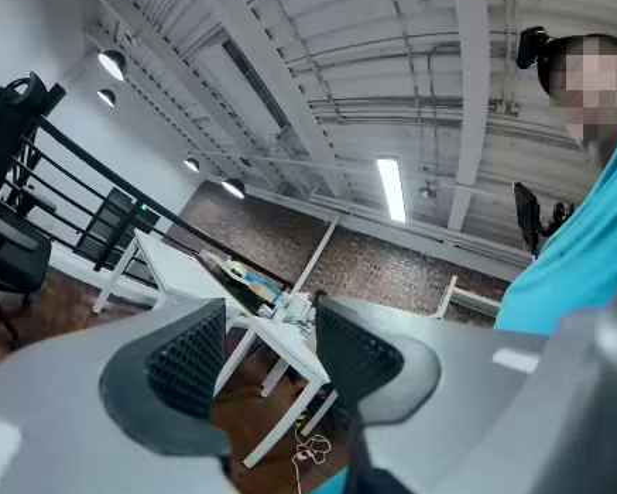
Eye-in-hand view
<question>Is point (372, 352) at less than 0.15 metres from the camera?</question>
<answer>yep</answer>
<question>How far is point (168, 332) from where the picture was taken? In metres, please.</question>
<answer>about 0.063 metres</answer>
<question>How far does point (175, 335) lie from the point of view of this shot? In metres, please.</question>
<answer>about 0.063 metres</answer>
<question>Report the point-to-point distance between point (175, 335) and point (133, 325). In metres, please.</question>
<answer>about 0.016 metres</answer>
